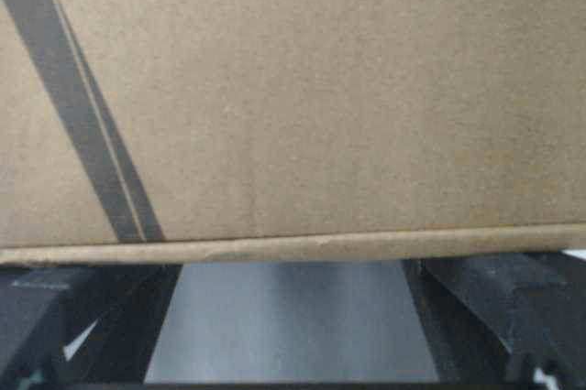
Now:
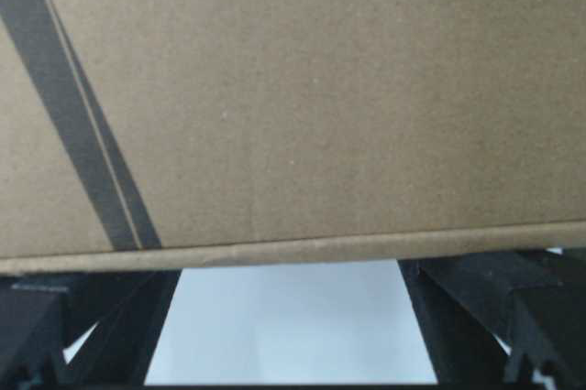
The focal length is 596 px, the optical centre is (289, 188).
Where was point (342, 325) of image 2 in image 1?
out of view
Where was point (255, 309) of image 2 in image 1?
out of view
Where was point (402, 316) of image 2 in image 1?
out of view
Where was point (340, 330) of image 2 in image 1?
out of view
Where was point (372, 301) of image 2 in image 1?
out of view
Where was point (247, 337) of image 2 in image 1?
out of view
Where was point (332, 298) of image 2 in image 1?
out of view
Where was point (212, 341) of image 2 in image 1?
out of view
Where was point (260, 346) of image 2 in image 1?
out of view
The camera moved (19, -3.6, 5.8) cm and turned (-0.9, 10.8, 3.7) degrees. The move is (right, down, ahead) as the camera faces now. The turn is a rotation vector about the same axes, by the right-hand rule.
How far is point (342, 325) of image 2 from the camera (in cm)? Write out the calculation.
In image 1: out of view, so can't triangulate
Estimated depth ≈ 28.2 cm
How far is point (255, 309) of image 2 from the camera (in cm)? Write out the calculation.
In image 1: out of view, so can't triangulate
Estimated depth ≈ 27.3 cm
